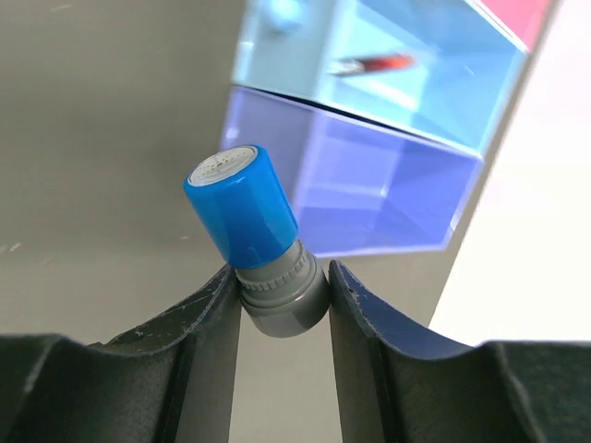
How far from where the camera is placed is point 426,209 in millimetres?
292

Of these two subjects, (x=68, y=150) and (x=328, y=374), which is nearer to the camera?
(x=68, y=150)

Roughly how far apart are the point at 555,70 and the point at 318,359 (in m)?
0.41

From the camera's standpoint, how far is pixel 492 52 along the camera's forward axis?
0.25 meters

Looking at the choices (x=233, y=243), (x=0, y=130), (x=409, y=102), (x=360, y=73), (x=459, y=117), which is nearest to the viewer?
(x=233, y=243)

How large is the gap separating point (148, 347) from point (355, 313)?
1.95 inches

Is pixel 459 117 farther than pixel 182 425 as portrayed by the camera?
Yes

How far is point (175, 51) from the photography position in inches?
7.16

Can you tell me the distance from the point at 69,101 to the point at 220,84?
2.97 inches

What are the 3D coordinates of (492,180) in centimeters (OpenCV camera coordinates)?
(24.4, -5.5, 44.4)

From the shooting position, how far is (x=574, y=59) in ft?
1.25

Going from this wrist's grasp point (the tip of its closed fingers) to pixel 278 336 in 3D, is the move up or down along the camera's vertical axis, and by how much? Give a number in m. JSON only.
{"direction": "down", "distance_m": 0.019}

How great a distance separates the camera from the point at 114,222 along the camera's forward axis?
0.19 meters

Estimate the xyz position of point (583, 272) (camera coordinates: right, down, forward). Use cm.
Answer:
(30.1, 5.0, 37.4)

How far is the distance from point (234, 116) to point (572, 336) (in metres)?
0.41

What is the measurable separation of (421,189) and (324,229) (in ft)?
0.35

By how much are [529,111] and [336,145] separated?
29.3 centimetres

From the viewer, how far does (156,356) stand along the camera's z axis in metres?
0.06

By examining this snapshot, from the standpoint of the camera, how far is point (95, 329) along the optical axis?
0.21m

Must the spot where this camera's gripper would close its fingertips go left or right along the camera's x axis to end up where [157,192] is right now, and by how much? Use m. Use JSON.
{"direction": "left", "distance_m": 0.074}

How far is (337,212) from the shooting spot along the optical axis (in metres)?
0.28

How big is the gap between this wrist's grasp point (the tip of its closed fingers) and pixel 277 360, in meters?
0.20

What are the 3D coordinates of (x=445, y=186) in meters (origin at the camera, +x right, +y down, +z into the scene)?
(0.116, -0.029, 0.278)

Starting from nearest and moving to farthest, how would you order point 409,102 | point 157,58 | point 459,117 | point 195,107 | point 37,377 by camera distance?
1. point 37,377
2. point 157,58
3. point 195,107
4. point 459,117
5. point 409,102

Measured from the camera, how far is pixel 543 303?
400 mm

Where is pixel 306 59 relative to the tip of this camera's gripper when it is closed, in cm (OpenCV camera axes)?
(0.8, -9.4, 1.2)
